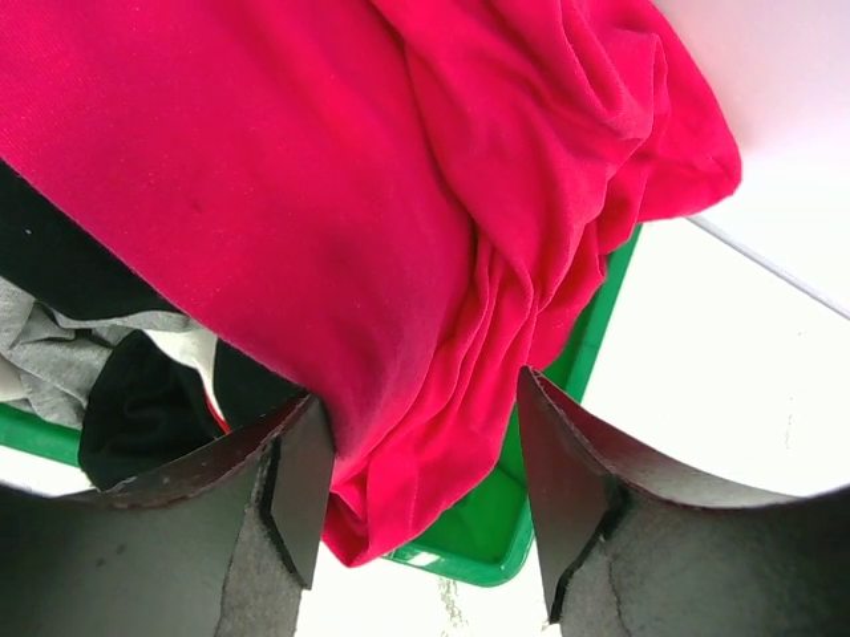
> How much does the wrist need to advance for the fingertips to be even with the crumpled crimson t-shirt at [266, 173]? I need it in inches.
Approximately 0.8in
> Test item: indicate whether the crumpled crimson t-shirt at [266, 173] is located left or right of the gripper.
Left
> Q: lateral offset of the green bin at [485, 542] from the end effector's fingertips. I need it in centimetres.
Right 2.7cm
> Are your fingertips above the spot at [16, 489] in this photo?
Yes
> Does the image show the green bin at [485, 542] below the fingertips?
Yes
